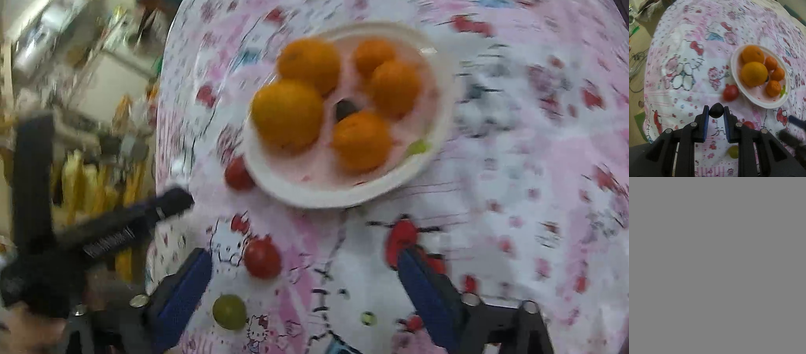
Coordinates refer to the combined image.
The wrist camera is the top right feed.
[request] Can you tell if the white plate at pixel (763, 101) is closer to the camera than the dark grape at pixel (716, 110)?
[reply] nope
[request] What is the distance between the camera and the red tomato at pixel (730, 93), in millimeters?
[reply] 169 millimeters
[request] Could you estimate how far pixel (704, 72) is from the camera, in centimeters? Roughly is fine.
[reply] 19 centimeters
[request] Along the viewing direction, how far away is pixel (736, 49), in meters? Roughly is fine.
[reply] 0.20 meters
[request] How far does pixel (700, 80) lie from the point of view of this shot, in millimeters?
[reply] 178 millimeters
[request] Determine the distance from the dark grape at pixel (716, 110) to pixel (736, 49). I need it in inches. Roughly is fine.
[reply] 7 inches
